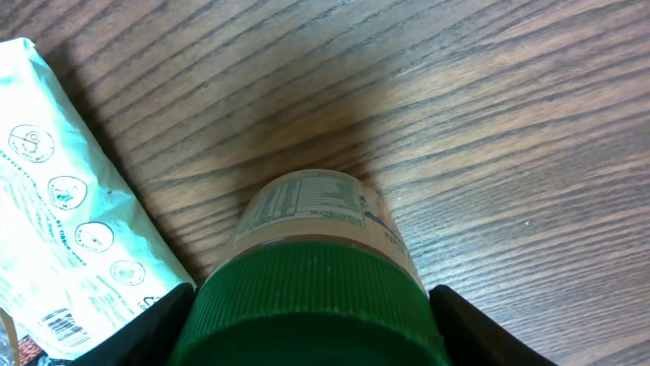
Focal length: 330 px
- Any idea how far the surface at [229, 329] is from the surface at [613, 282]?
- about 7.1 inches
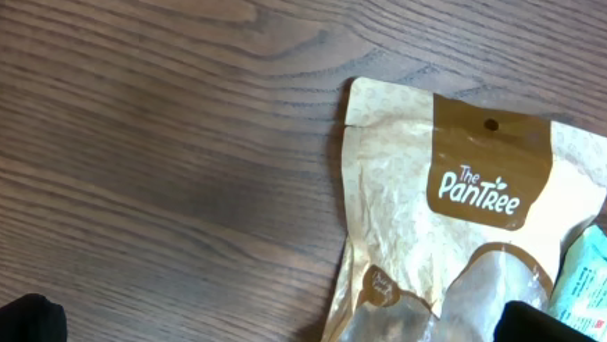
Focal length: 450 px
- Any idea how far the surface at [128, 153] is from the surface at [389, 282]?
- about 6.3 inches
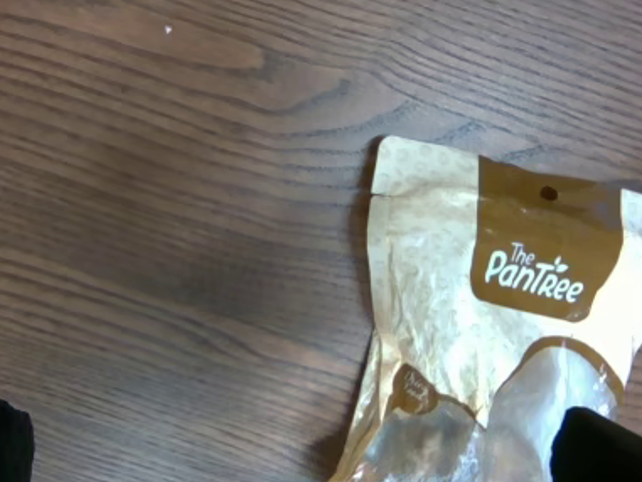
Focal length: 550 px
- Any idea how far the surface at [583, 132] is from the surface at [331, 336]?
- about 5.9 inches
